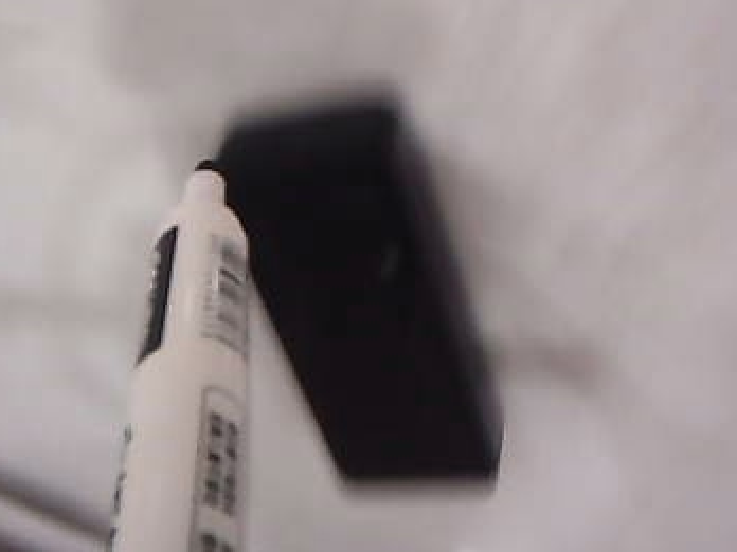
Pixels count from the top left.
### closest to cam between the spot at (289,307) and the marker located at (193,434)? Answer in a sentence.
Checking the spot at (289,307) against the marker located at (193,434), the one with less depth is the marker located at (193,434).

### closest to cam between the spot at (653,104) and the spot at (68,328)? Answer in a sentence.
Checking the spot at (653,104) against the spot at (68,328), the one with less depth is the spot at (653,104).

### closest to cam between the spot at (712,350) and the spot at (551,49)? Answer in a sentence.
Checking the spot at (712,350) against the spot at (551,49), the one with less depth is the spot at (551,49).

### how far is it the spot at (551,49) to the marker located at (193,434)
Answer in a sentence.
Measured point to point, the spot at (551,49) and the marker located at (193,434) are 152 millimetres apart.

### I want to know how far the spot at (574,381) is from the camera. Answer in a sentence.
The spot at (574,381) has a depth from the camera of 291 millimetres.

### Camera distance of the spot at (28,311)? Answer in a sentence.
The spot at (28,311) lies at roughly 312 millimetres from the camera.

